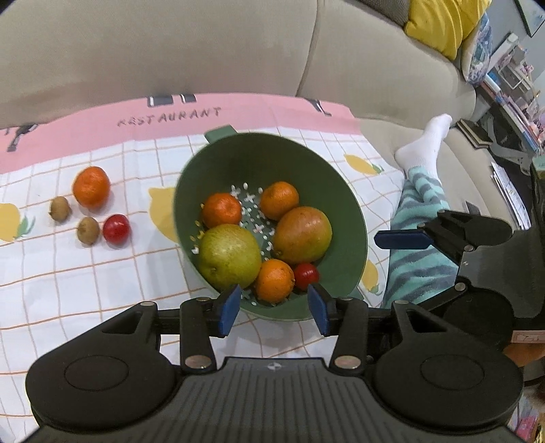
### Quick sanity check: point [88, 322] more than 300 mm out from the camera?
Nope.

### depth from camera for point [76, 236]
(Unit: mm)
219 mm.

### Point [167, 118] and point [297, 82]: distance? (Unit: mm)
289 mm.

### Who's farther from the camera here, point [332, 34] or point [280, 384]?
Point [332, 34].

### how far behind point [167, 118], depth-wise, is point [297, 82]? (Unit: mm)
133 mm.

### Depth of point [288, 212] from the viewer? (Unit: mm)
287 mm.

